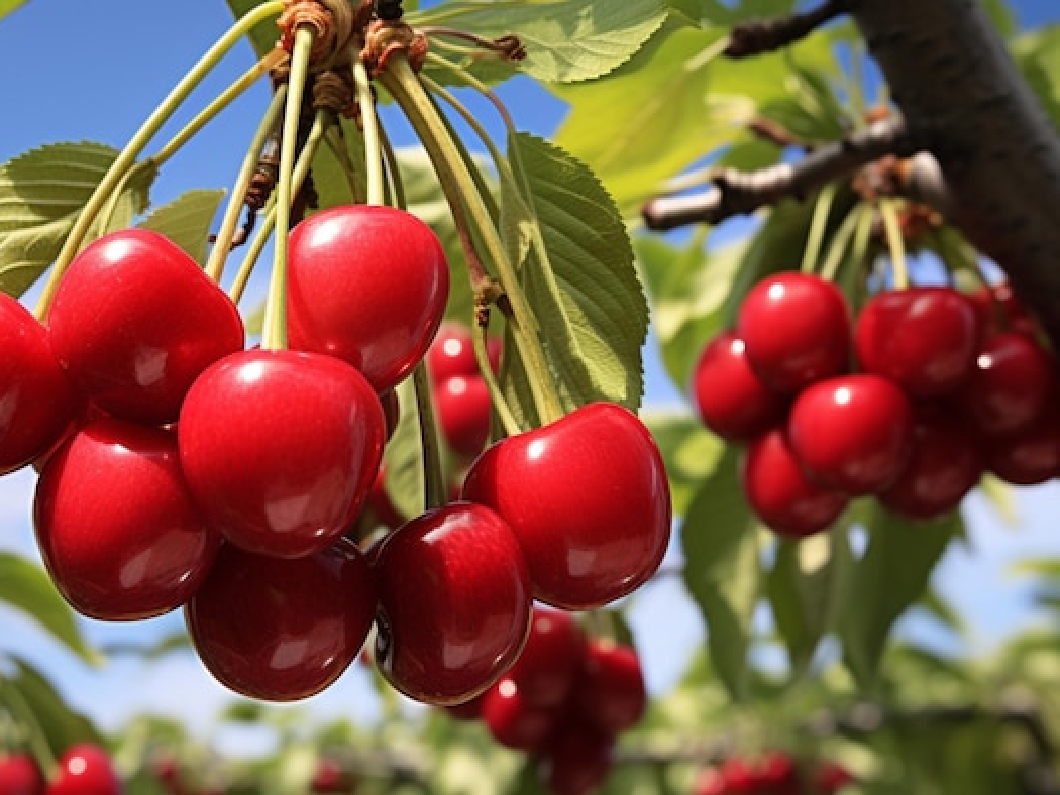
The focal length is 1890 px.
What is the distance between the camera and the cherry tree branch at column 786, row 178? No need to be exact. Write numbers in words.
Three hundred seventy-four millimetres
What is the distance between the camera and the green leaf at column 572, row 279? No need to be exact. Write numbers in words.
Two hundred forty-nine millimetres
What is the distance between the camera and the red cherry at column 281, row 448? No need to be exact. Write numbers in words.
One hundred ninety-seven millimetres
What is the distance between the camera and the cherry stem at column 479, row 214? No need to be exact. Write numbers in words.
Two hundred twenty-two millimetres
